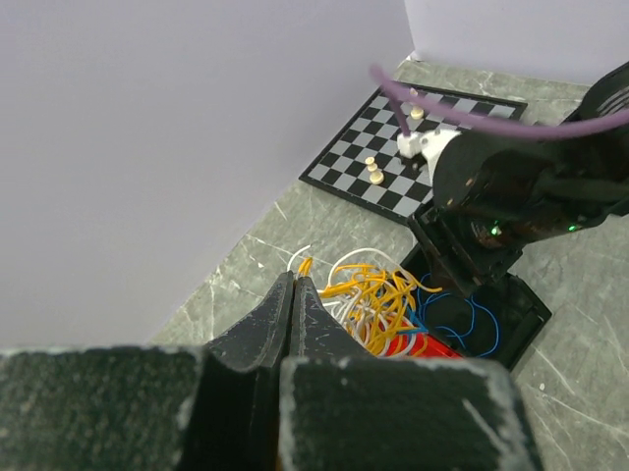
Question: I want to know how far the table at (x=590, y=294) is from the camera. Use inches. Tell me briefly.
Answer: From where the picture was taken, the table at (x=590, y=294) is about 19.4 inches away.

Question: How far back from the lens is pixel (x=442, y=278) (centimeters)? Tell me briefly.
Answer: In camera coordinates, pixel (x=442, y=278) has a depth of 42.3 centimeters.

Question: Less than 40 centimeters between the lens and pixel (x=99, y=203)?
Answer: no

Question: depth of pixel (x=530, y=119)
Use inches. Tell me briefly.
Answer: The camera is separated from pixel (x=530, y=119) by 26.9 inches.

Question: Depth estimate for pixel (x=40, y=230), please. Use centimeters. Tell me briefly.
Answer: In this image, the depth of pixel (x=40, y=230) is roughly 54.7 centimeters.

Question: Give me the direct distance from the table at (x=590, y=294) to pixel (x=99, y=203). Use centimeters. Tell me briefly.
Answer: Measured point to point, the table at (x=590, y=294) and pixel (x=99, y=203) are 70.3 centimeters apart.

